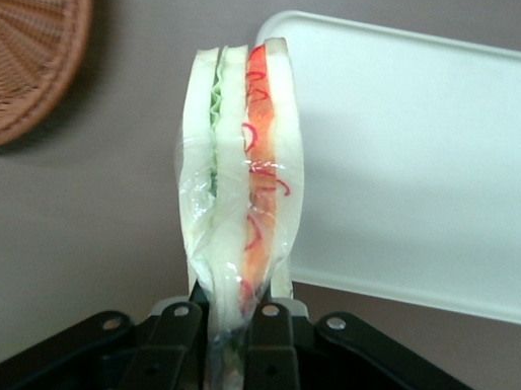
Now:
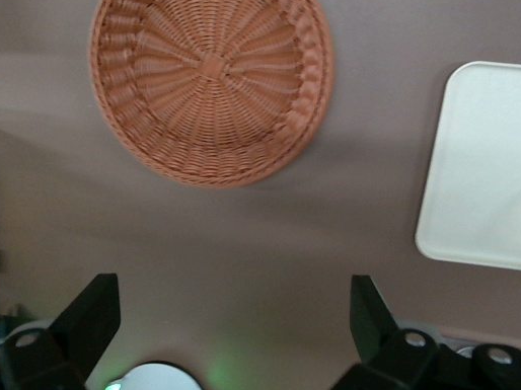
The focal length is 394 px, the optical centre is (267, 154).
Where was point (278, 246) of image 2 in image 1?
[60, 240]
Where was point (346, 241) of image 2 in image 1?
[144, 237]
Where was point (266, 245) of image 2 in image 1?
[44, 237]
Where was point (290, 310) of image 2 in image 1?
hidden
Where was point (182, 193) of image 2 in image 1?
out of view
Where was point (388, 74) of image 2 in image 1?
[188, 20]
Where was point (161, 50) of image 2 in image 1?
out of view
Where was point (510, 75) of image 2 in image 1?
[337, 32]
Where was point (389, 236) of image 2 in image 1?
hidden
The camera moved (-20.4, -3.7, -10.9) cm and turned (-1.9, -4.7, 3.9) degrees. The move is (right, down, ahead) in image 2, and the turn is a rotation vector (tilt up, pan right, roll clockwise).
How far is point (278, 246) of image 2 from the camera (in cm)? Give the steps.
In image 1: (60, 240)
Lens distortion: small
Corrected for the turn = (60, 240) rotated by (1.9, 4.7, -3.9) degrees = (106, 236)
Shift in x = 106 − 278 = -172 px
Pixels from centre = 106 − 267 = -161 px
Depth = (focal length × move right − pixels from centre × move ahead) / shift = (394 × (-20.4) − (-161) × (-10.9)) / (-172) = (-8037.6 − 1754.9) / (-172) = -9792.5 / (-172) = 56.9 cm
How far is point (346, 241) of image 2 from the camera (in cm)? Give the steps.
In image 1: (144, 237)
Lens distortion: small
Corrected for the turn = (144, 237) rotated by (1.9, 4.7, -3.9) degrees = (185, 229)
Shift in x = 185 − 346 = -161 px
Pixels from centre = 185 − 267 = -82 px
Depth = (focal length × move right − pixels from centre × move ahead) / shift = (394 × (-20.4) − (-82) × (-10.9)) / (-161) = (-8037.6 − 893.8) / (-161) = -8931.4 / (-161) = 55.5 cm
